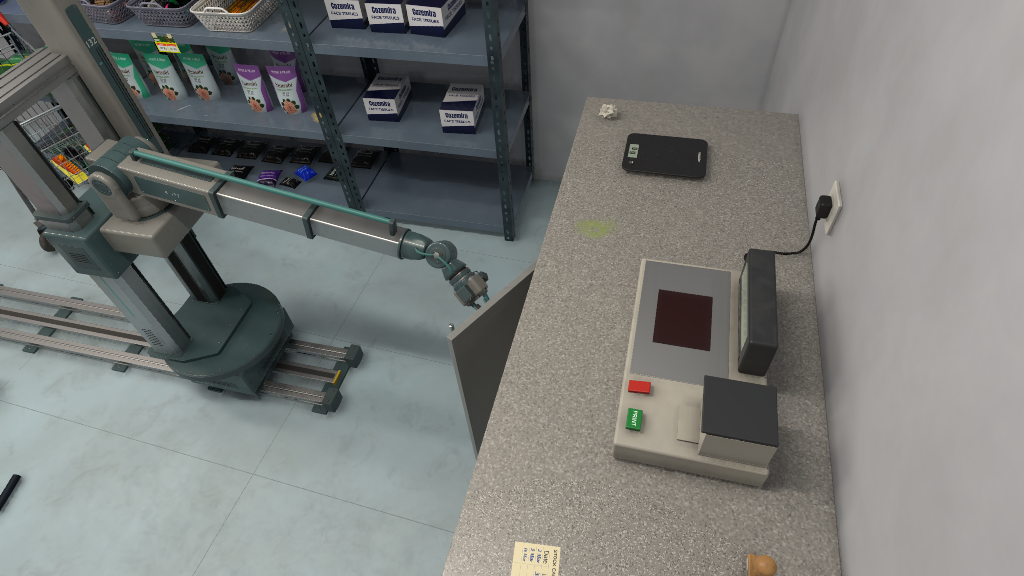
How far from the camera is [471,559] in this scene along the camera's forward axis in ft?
3.272

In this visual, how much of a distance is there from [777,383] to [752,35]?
163.3 centimetres

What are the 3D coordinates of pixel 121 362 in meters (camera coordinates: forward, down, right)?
(2.416, 0.298, -1.564)

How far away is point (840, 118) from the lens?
133.9 centimetres

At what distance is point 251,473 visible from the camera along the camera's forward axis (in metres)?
2.100

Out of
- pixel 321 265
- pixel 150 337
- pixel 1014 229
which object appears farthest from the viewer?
pixel 321 265

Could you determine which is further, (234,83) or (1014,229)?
(234,83)

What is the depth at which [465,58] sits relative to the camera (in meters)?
2.136

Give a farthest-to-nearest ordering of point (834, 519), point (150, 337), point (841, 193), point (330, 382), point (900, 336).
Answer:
point (330, 382) > point (150, 337) > point (841, 193) > point (834, 519) > point (900, 336)

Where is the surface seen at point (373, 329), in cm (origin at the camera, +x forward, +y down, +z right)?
(248.7, 17.1, -57.1)

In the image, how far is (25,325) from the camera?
261.6 cm

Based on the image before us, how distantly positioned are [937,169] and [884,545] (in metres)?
0.525

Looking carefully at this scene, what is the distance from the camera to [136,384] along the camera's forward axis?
237.7 centimetres

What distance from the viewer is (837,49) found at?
4.758ft

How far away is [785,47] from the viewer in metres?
2.140

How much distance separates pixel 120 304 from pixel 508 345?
130.8 centimetres

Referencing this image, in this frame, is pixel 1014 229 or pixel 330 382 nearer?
pixel 1014 229

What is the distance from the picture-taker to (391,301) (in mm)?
2581

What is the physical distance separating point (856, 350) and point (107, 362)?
2.654 metres

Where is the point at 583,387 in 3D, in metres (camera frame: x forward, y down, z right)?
(1.199, 0.198, 0.142)

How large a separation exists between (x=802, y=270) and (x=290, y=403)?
181.4 cm

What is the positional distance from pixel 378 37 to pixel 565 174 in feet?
3.551

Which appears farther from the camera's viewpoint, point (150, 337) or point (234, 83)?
point (234, 83)
